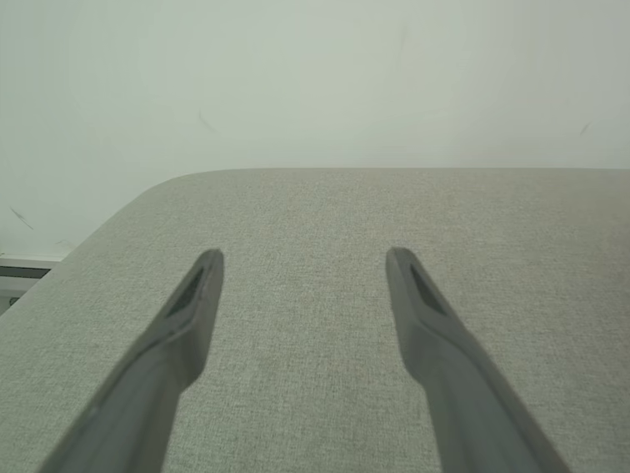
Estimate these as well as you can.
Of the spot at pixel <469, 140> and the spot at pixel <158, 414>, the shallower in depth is the spot at pixel <158, 414>.
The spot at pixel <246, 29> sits 602 millimeters from the camera.
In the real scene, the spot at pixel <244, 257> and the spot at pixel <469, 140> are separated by 451 millimeters, point to point.
